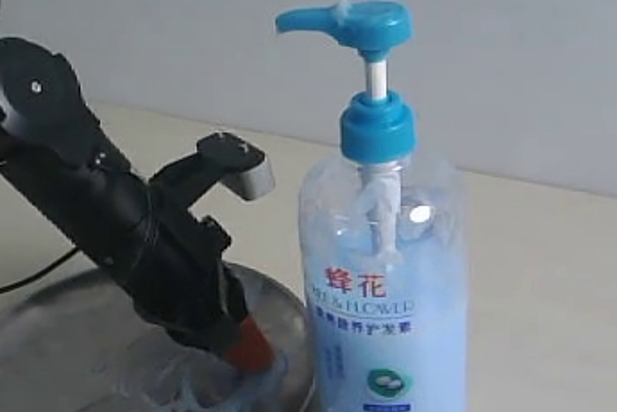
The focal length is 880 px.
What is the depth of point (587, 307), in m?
0.615
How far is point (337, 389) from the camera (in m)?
0.486
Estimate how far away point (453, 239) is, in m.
0.437
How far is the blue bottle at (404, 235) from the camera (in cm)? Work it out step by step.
Actual size ≈ 8.2 cm
Opposite edges: (302, 247), (463, 229)
Size in pixels = √((463 − 302)² + (247 − 229)²) = 162 px
Depth = focal length × actual size ÷ size in pixels = 880 × 8.2 ÷ 162 = 44.5 cm
